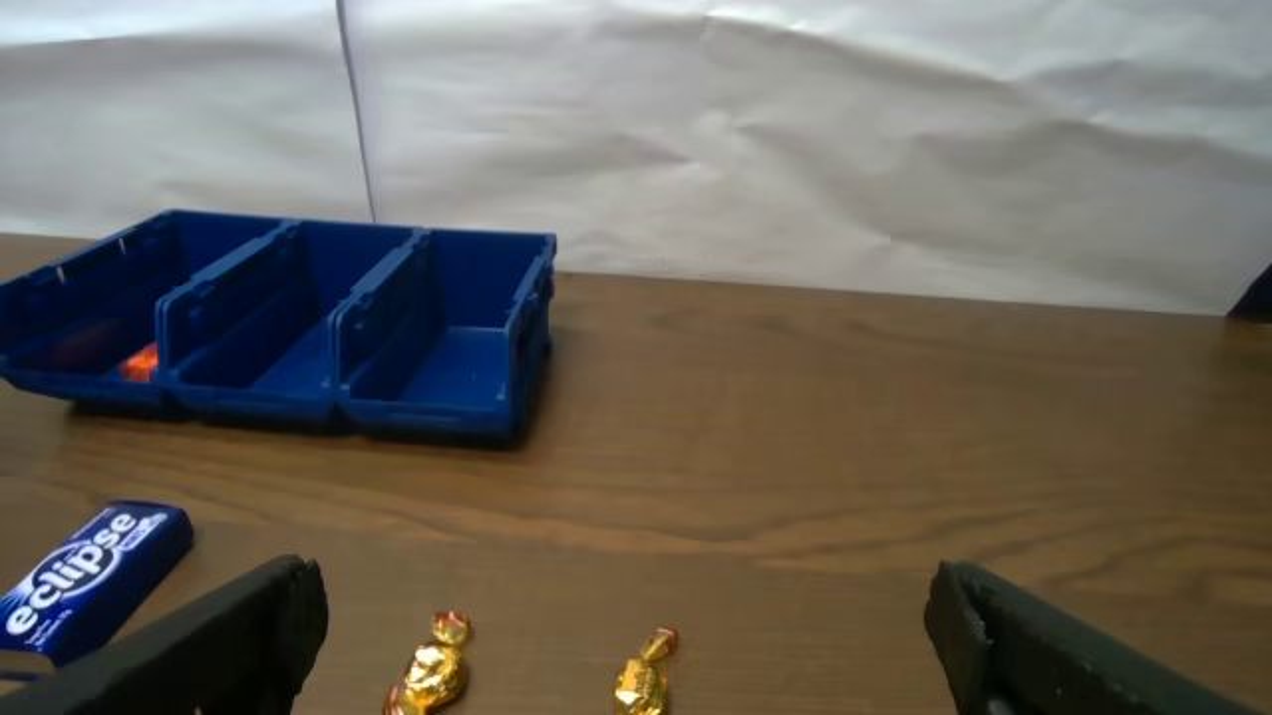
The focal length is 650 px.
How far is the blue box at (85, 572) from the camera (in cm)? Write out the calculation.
Physical size: about 4.3 cm
Edges: (60, 544), (126, 618)
Size in pixels = sqrt((126 - 60)^2 + (618 - 544)^2) = 99 px
Distance from the camera = focal length * physical size / size in pixels = 650 * 4.3 / 99 = 28.2 cm
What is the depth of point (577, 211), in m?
0.585
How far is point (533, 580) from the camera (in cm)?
30.6
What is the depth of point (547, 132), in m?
0.549
